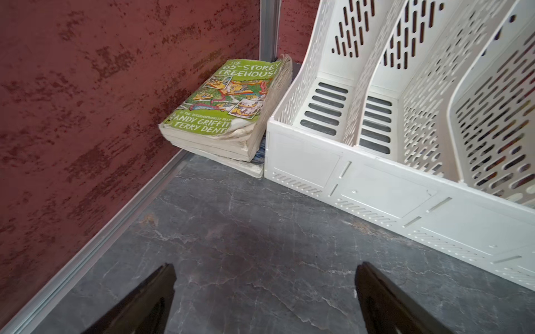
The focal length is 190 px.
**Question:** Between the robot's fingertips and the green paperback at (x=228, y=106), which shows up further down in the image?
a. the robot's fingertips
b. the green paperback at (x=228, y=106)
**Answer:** a.

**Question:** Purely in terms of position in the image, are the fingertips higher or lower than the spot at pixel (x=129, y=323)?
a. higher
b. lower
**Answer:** a.

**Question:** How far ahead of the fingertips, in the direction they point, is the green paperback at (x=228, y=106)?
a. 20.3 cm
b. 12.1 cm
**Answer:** a.

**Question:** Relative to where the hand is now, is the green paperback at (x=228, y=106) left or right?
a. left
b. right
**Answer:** a.

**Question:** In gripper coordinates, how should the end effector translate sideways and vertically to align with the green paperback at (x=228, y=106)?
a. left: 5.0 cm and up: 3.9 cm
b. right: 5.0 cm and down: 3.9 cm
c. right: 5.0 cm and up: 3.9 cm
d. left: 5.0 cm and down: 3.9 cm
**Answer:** a.

